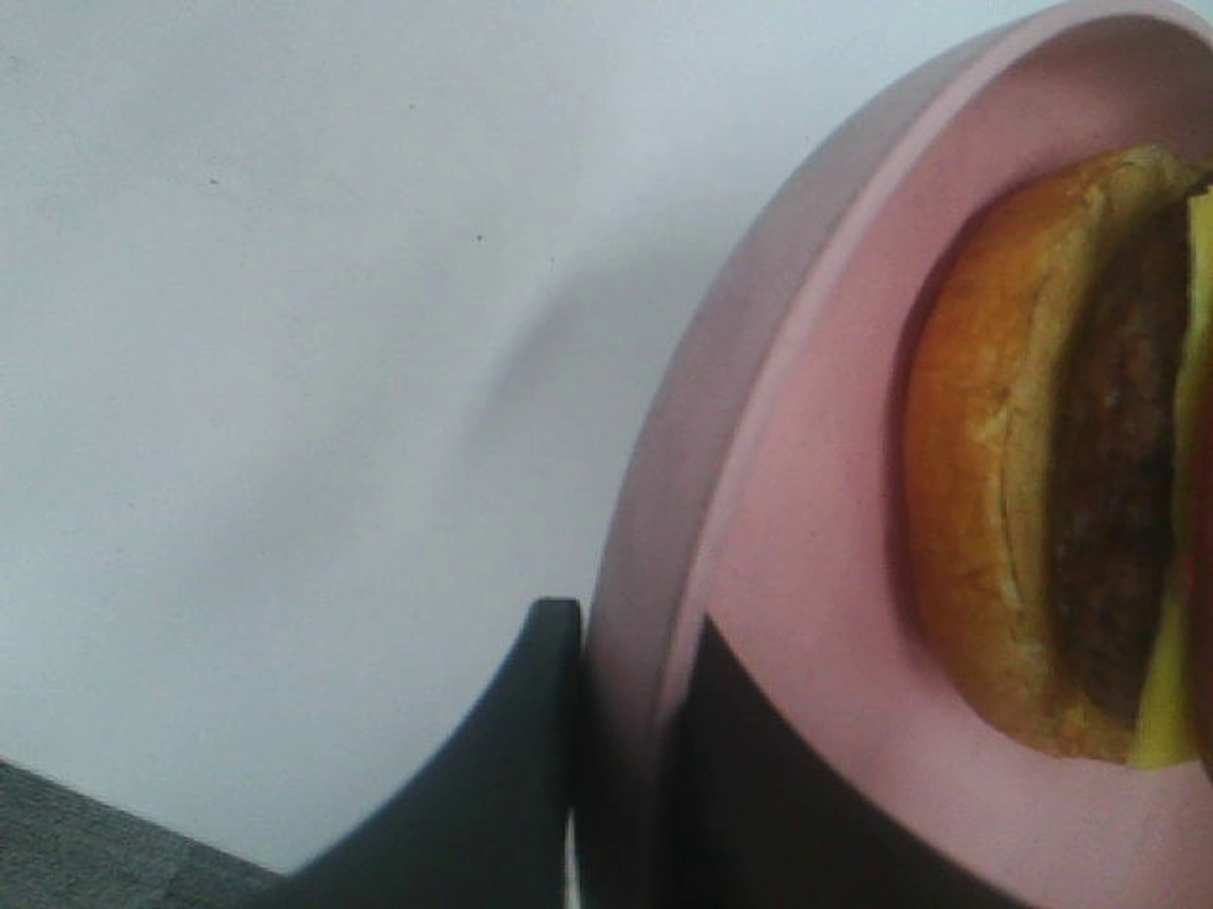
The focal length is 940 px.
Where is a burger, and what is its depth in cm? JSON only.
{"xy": [1058, 370], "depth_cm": 13.1}
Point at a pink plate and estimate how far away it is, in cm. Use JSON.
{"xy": [755, 519], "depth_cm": 12.9}
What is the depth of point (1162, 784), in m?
0.18
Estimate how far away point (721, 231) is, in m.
0.30
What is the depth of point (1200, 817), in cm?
18.6
